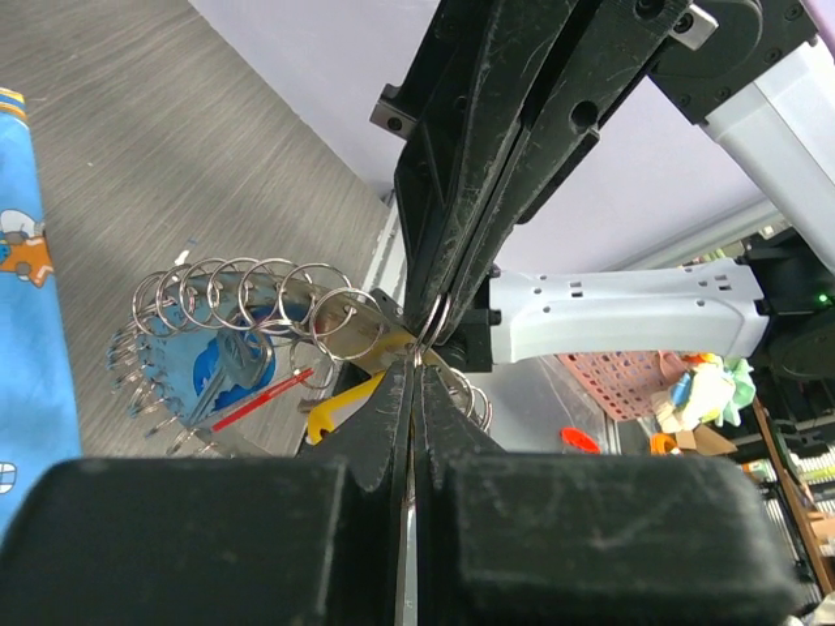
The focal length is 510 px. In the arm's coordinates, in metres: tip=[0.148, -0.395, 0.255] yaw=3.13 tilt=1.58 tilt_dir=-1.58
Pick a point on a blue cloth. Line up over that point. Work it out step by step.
Blue cloth: pixel (39, 423)
Going straight down, the gripper lands at: (100, 541)
Offset right in the picture ≈ -0.054 m
Offset up in the picture ≈ 0.046 m
Picture right, in the arm's axes = (cos(yaw), sin(yaw)) = (cos(3.13), sin(3.13)) = (-1.000, 0.012)
Picture up, in the arm's axes = (-sin(yaw), cos(yaw)) = (-0.012, -1.000)
Move = offset right * picture right + offset up * picture up = -0.054 * (-1.000, 0.012) + 0.046 * (-0.012, -1.000) = (0.053, -0.047) m
New position = tip + move = (0.148, -0.395) + (0.053, -0.047) = (0.201, -0.442) m
Length of the move = sqrt(0.053^2 + (-0.047)^2) = 0.071 m
Lined up before moving (within 0.02 m)? 0.071 >= 0.02, so no
